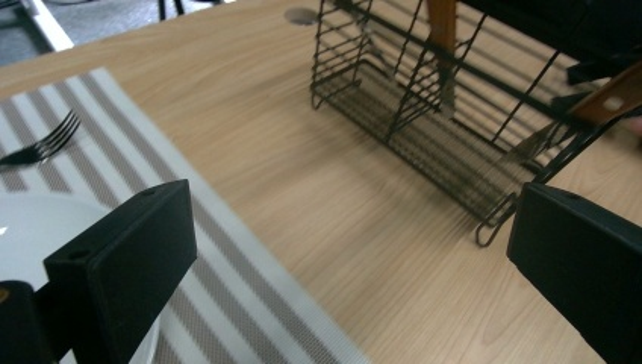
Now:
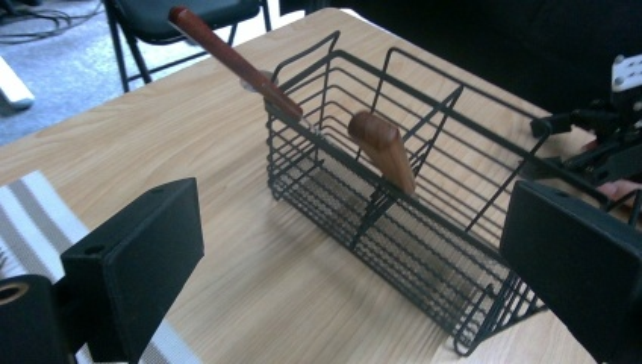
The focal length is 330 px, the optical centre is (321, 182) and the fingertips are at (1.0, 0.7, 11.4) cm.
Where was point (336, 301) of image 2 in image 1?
[367, 192]
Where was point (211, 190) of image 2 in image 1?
[255, 97]
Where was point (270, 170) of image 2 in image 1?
[315, 78]
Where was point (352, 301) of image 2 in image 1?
[381, 194]
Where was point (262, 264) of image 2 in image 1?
[300, 157]
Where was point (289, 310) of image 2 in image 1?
[324, 194]
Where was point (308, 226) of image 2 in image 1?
[344, 132]
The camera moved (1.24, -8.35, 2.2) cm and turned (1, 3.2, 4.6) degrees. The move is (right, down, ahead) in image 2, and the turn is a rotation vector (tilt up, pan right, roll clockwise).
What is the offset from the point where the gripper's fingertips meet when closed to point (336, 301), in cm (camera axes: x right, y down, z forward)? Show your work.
Same point in image 1: (367, 192)
Lens distortion: small
Without the rotation = (367, 192) rotated by (-1, -3.2, -4.6) degrees = (349, 195)
Disparity in y = 195 - 301 = -106 px
Pixels from centre = 195 - 182 = 13 px
Depth = (focal length * move down - pixels from centre * move ahead) / disparity = (330 * (-8.35) - 13 * 2.2) / (-106) = (-2755.5 - 28.6) / (-106) = -2784.1 / (-106) = 26.3 cm
Right of the camera = (x - centre x) * depth / focal length = (336 - 321) * 26.3 / 330 = 1.2 cm
Down from the camera = (y - centre y) * depth / focal length = (301 - 182) * 26.3 / 330 = 9.5 cm
Offset = (right, down, depth) - fingertips = (1.2, 9.5, 26.3) - (1.0, 0.7, 11.4) = (0.2, 8.8, 14.9) cm
If I closed now, would that point be between the fingertips? no
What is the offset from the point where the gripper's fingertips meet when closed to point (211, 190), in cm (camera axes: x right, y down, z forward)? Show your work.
Same point in image 1: (255, 97)
Lens distortion: small
Without the rotation = (255, 97) rotated by (-1, -3.2, -4.6) degrees = (229, 108)
Disparity in y = 108 - 190 = -82 px
Pixels from centre = 108 - 182 = -74 px
Depth = (focal length * move down - pixels from centre * move ahead) / disparity = (330 * (-8.35) - (-74) * 2.2) / (-82) = (-2755.5 - (-162.8)) / (-82) = -2592.7 / (-82) = 31.6 cm
Right of the camera = (x - centre x) * depth / focal length = (211 - 321) * 31.6 / 330 = -10.5 cm
Down from the camera = (y - centre y) * depth / focal length = (190 - 182) * 31.6 / 330 = 0.8 cm
Offset = (right, down, depth) - fingertips = (-10.5, 0.8, 31.6) - (1.0, 0.7, 11.4) = (-11.5, 0.1, 20.2) cm
If I closed now, would that point be between the fingertips? no
